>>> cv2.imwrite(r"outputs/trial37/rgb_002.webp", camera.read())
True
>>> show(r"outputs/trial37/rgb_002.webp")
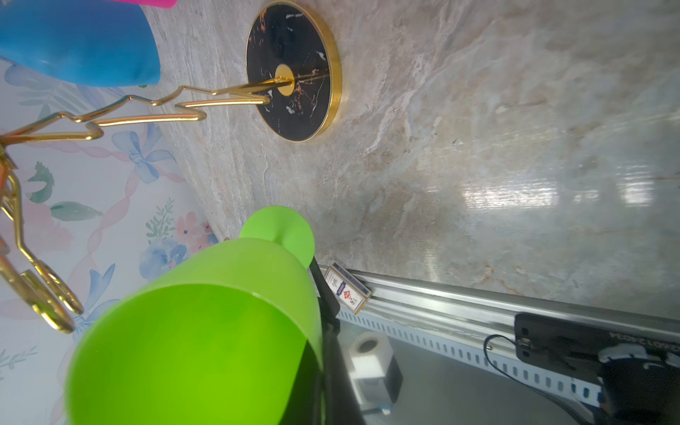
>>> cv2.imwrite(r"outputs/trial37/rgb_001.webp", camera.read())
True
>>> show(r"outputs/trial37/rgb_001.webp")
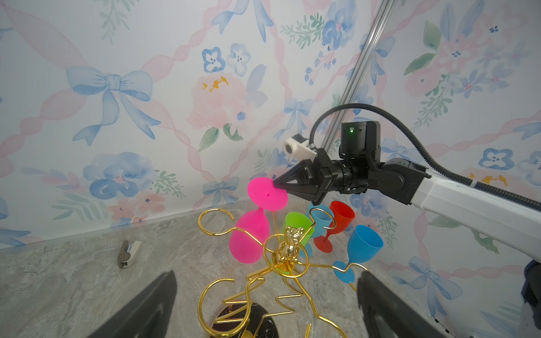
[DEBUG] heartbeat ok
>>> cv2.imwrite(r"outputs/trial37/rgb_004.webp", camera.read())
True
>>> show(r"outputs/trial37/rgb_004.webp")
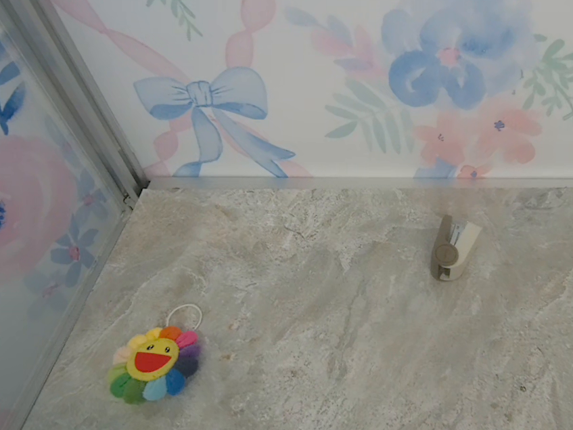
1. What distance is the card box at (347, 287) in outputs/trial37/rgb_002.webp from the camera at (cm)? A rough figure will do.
about 44 cm
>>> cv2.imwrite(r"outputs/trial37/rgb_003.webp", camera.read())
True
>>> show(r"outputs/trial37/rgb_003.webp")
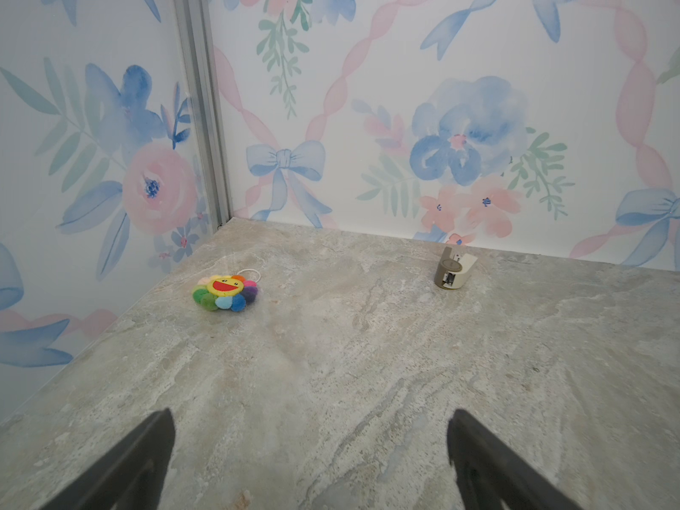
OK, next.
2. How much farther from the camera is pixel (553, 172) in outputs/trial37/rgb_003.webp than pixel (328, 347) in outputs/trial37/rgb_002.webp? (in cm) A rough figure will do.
36 cm
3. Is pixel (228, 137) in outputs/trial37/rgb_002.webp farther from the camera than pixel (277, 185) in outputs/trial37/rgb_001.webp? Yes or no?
yes
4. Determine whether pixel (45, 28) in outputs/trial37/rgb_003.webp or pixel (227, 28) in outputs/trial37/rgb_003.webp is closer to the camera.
pixel (45, 28) in outputs/trial37/rgb_003.webp
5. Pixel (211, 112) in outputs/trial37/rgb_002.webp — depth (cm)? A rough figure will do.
about 49 cm
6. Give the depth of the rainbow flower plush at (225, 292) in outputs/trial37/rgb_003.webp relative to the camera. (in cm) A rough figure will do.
about 30 cm
